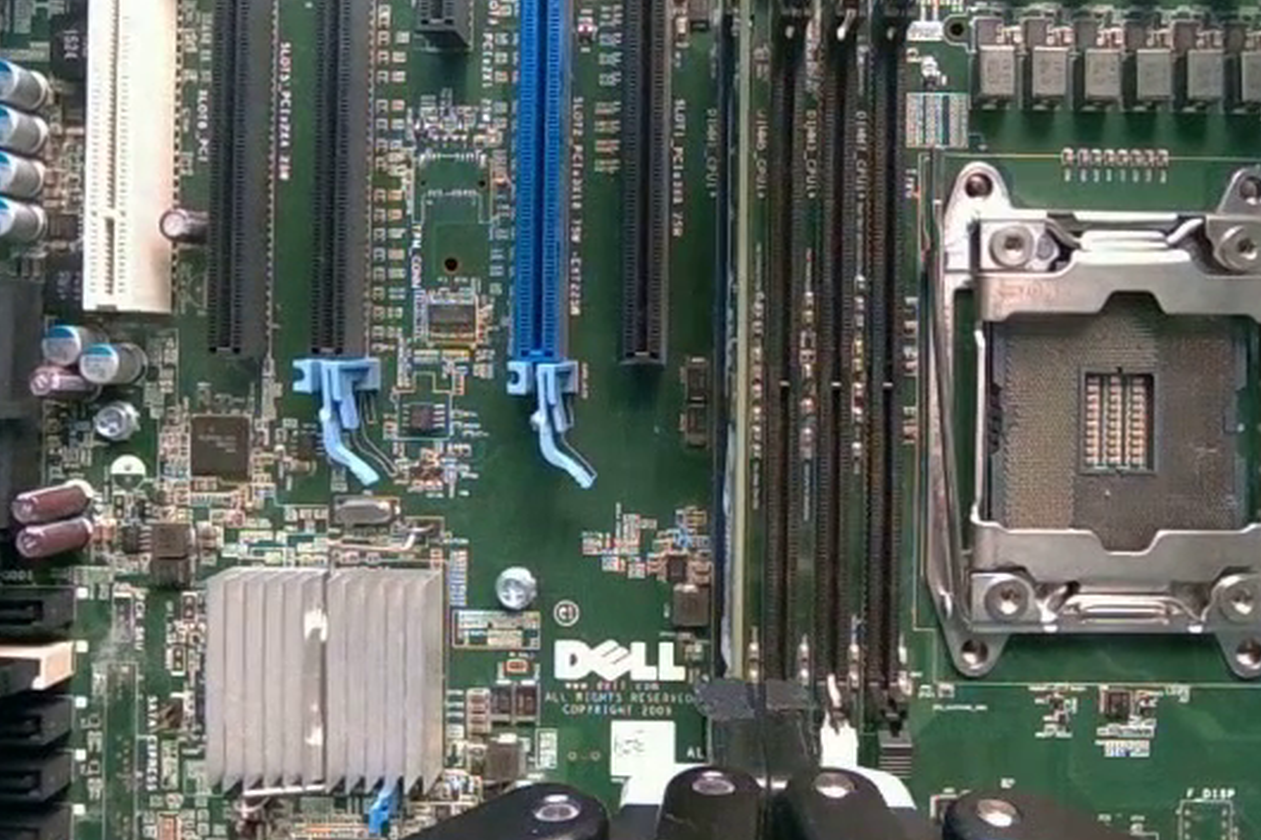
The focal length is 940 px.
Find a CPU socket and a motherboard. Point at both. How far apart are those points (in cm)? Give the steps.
CPU socket: pixel (1121, 420), depth ≈ 18.9 cm
Motherboard: pixel (612, 253), depth ≈ 19.2 cm
Difference in the image plane ≈ 10.9 cm
Depth difference = 19.2 - 18.9 = 0.3 cm
Distance = √(difference in the image plane² + depth difference²) = √(10.9² + 0.3²) = 10.9 cm
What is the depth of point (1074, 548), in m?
0.185
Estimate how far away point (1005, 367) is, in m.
0.188
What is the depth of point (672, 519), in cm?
19.1
